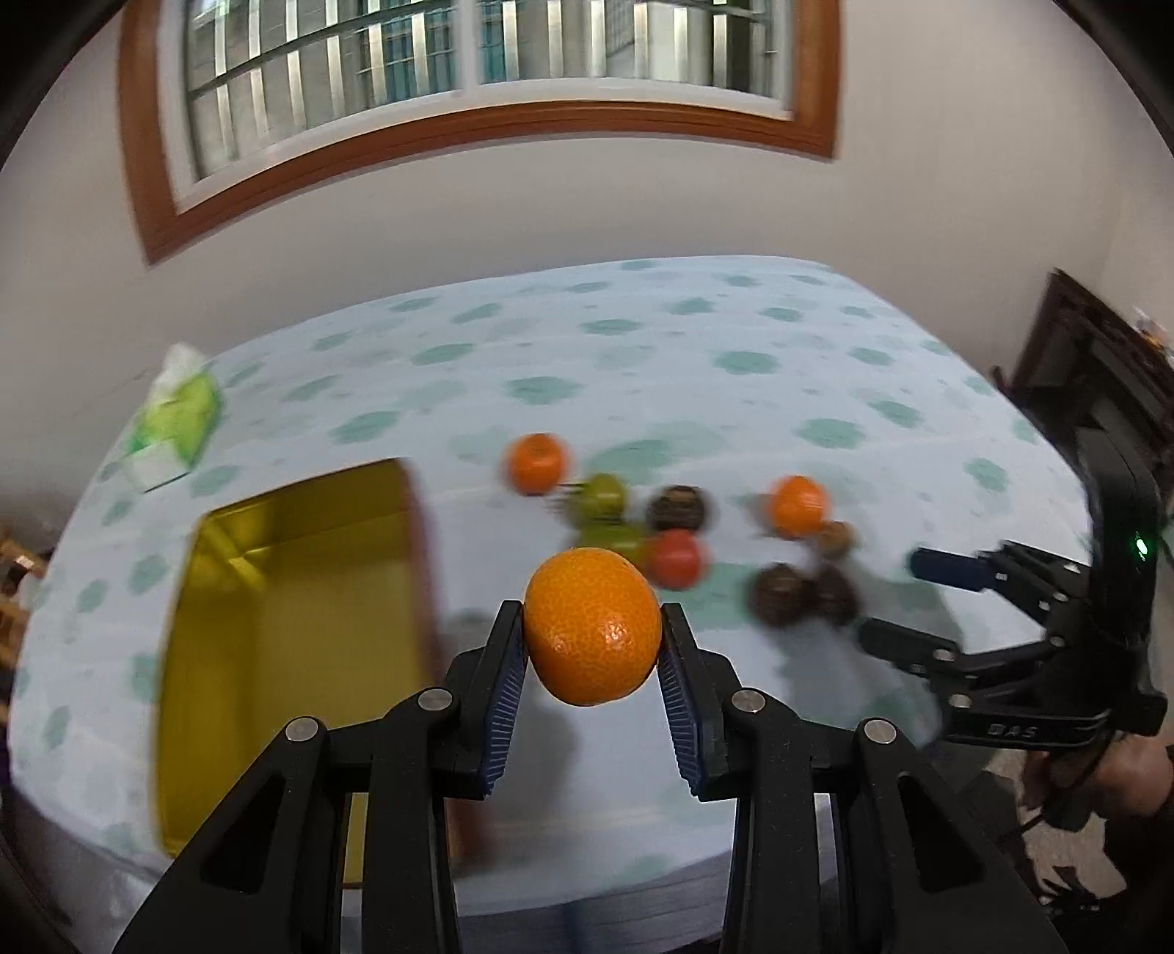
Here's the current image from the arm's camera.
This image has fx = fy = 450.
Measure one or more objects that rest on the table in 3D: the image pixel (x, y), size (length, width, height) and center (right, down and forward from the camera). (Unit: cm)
1. dark brown fruit: [778, 595]; [3.3, 3.0, 2.1]; [10.6, 6.7, 22.8] cm
2. red tomato: [676, 559]; [3.0, 2.7, 2.6]; [4.9, 4.9, 24.5] cm
3. dark brown fruit: [834, 539]; [2.5, 1.7, 2.1]; [15.5, 4.2, 25.1] cm
4. green fruit: [602, 497]; [2.8, 2.7, 3.2]; [0.7, 2.0, 27.2] cm

